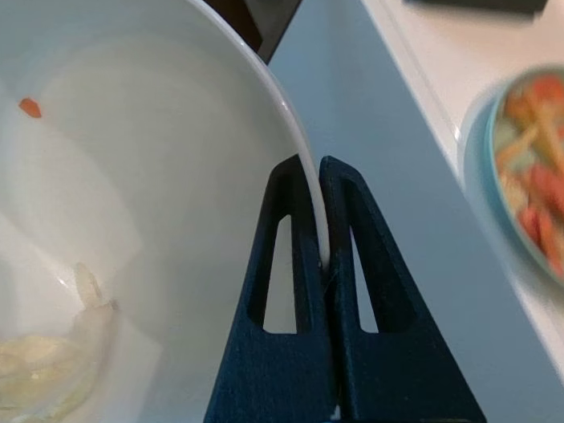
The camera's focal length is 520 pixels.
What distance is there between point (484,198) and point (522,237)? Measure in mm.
approx 37 millimeters
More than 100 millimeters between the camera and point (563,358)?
yes
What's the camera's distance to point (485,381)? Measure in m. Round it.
Maybe 0.39 meters.
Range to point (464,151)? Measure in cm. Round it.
39 centimeters, roughly.
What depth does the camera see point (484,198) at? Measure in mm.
About 374 millimeters.
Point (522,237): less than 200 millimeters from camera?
no
